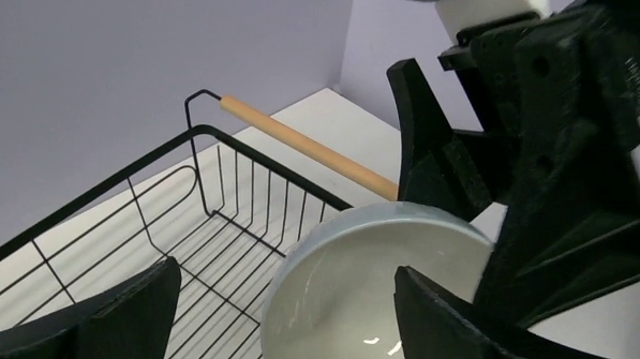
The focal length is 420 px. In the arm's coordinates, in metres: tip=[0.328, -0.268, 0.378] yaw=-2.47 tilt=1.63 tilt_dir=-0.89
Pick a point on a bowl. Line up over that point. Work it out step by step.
Bowl: at (331, 344)
Where the gripper would land: (278, 350)
Offset right in the image: about 0.027 m
Offset up in the image: about 0.012 m
Image right, in the arm's axes = (cos(yaw), sin(yaw)) = (cos(-2.47), sin(-2.47)) = (-0.783, -0.622)
Image up, in the arm's axes = (-sin(yaw), cos(yaw)) = (0.622, -0.783)
Move = offset right * image right + offset up * image up = 0.027 * (-0.783, -0.622) + 0.012 * (0.622, -0.783) = (-0.014, -0.026) m
New position = tip + move = (0.328, -0.268) + (-0.014, -0.026) = (0.314, -0.294) m
Distance to move = sqrt((-0.014)^2 + (-0.026)^2) = 0.030 m
Lined up already (within 0.02 m)? 0.030 >= 0.02, so no
